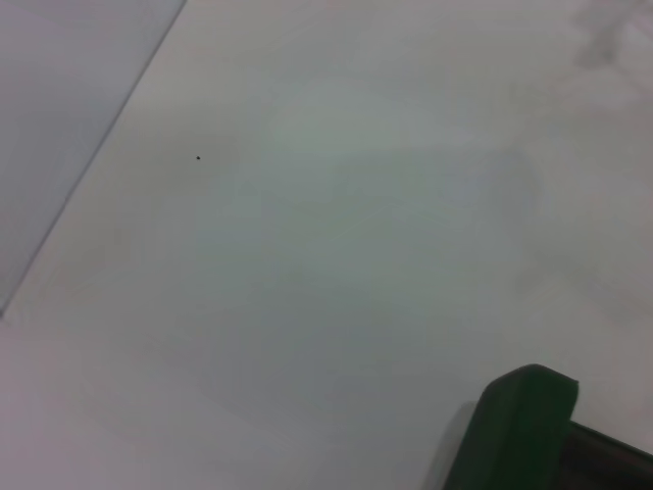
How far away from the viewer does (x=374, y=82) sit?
38.5cm

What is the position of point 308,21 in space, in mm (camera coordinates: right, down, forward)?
(-8, -152, 419)

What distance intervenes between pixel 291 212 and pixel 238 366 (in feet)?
0.309

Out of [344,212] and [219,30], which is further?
[219,30]

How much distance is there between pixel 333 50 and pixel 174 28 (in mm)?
124

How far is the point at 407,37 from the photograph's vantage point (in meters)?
0.394

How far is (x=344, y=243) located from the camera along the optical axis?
1.138 feet

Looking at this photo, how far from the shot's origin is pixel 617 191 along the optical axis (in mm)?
323

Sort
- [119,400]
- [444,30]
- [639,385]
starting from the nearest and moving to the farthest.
[639,385]
[119,400]
[444,30]

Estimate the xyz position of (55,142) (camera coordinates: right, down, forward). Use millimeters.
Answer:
(-164, -66, 389)

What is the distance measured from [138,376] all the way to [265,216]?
11.4cm

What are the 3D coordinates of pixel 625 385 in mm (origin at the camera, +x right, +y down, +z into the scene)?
(138, 62, 283)

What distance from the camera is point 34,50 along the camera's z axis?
355mm

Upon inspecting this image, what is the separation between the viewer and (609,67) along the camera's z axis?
1.159 ft

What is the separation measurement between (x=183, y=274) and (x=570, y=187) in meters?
0.220

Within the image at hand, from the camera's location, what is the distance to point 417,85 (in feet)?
1.237

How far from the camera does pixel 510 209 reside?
1.090ft

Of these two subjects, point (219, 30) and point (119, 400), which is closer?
point (119, 400)

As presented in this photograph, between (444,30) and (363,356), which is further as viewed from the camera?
(444,30)

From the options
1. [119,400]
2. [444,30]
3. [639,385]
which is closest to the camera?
[639,385]

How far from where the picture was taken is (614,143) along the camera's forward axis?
33.4cm

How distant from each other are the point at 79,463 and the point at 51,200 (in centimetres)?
16.6

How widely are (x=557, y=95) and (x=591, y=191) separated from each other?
0.063 m
